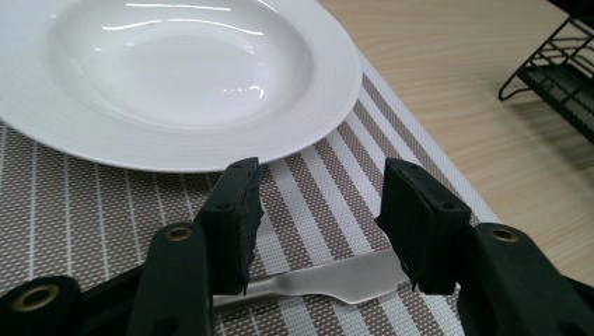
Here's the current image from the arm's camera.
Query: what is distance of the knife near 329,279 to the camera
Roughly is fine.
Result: around 14 cm
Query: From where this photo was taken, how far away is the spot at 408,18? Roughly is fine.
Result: around 35 cm
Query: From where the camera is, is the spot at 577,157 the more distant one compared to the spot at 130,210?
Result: yes
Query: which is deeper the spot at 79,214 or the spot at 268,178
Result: the spot at 268,178
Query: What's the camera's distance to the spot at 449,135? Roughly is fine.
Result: around 23 cm
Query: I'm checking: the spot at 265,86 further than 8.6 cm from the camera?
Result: yes
